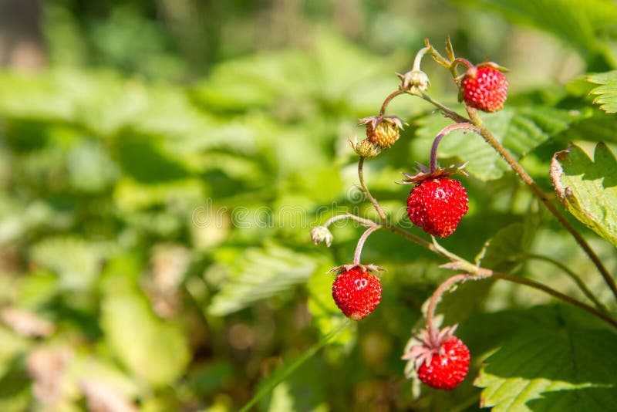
Q1. How far is the red strawberry seen at [440, 359] from the green leaf seen at [504, 130]? Roughly is fine.
A1. Approx. 7 cm

Q2. Which sits further from the lens, the green leaf seen at [504, 130] or the red strawberry seen at [440, 359]?
A2. The green leaf

Q3. Is the red strawberry seen at [440, 359] more than 3 cm wide, edge to edge? Return a boolean.
A3. False

